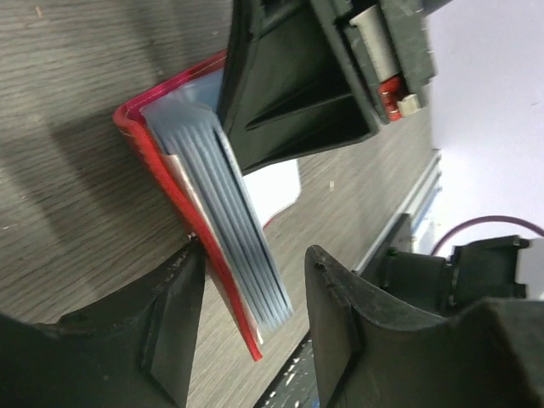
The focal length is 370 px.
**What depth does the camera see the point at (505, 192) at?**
The point at (505, 192) has a depth from the camera of 60.9 cm.

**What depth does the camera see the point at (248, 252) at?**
The point at (248, 252) has a depth from the camera of 13.8 cm.

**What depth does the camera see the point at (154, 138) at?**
The point at (154, 138) has a depth from the camera of 12.1 cm.

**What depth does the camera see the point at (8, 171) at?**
The point at (8, 171) has a depth from the camera of 11.8 cm.

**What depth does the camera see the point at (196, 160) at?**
The point at (196, 160) has a depth from the camera of 12.3 cm.

